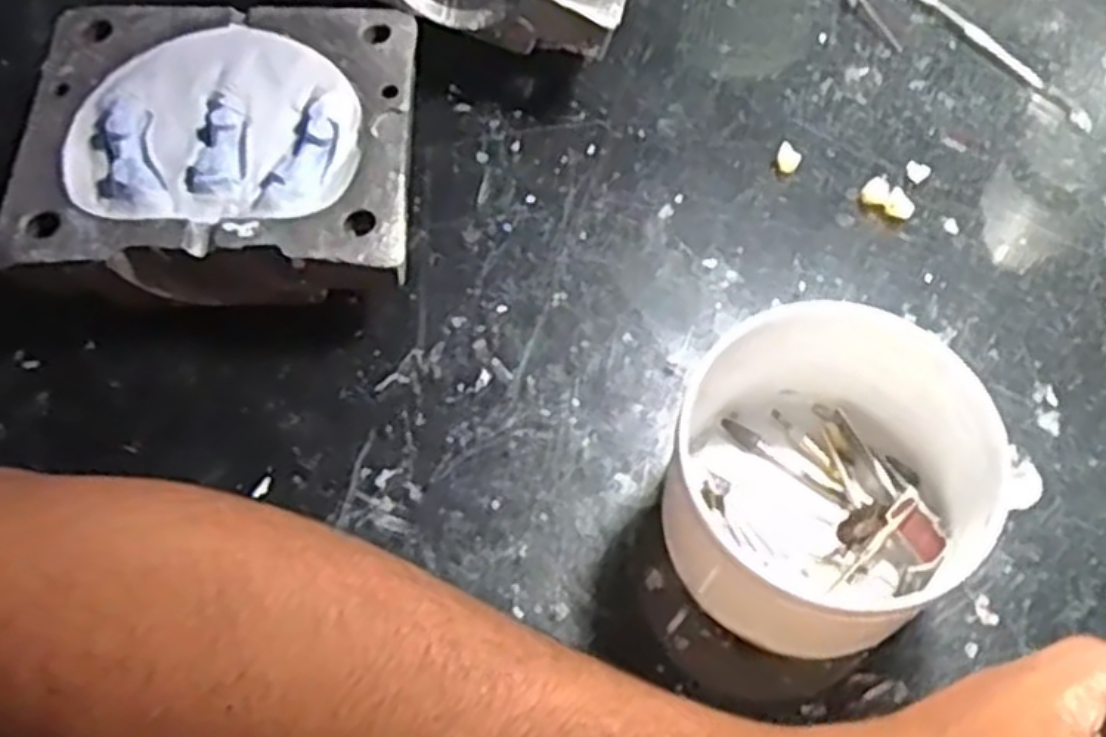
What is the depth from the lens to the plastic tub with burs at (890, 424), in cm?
30.9
